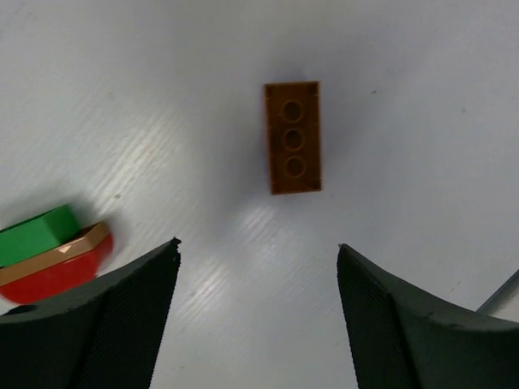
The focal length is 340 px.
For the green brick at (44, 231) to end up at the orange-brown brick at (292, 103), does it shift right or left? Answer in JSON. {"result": "right"}
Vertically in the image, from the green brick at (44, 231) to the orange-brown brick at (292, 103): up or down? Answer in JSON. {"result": "up"}
